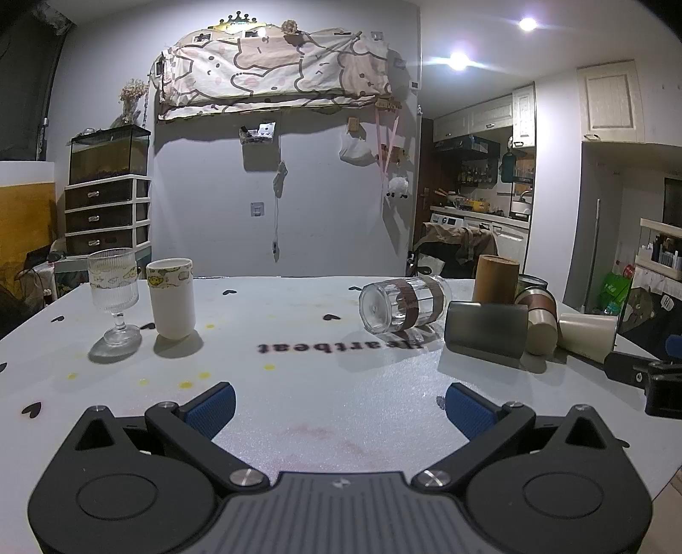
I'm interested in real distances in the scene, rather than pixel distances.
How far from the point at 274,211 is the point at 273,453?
111.9 cm

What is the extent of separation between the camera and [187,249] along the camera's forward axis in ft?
3.903

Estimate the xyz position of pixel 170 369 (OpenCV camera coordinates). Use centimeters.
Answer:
(-19.1, 6.5, 31.9)

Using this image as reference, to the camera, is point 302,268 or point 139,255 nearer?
point 139,255

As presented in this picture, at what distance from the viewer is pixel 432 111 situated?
2.710 m

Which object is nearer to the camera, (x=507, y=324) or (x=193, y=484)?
(x=193, y=484)

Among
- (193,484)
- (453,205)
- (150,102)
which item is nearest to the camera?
(193,484)

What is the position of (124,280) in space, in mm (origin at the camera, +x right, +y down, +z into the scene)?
(-274, -40, 337)

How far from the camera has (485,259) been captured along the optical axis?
0.432 m

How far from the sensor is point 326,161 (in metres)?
1.163

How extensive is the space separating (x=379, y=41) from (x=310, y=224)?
2.878ft

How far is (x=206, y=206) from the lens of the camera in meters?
1.144

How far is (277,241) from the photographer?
1.248 m

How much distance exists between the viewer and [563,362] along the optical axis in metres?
0.377

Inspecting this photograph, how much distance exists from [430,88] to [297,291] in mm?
2501

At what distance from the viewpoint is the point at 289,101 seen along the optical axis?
1.014 meters

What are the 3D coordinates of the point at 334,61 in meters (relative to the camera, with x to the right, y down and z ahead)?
(-0.021, -0.998, 0.984)

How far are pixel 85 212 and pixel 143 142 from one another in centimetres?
34.9

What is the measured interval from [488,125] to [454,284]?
2279 mm

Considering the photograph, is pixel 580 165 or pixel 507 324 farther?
pixel 580 165

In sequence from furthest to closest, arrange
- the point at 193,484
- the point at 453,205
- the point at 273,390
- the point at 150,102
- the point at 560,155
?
the point at 453,205 → the point at 560,155 → the point at 150,102 → the point at 273,390 → the point at 193,484

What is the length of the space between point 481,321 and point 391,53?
4.218ft

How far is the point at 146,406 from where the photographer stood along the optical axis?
0.830 ft
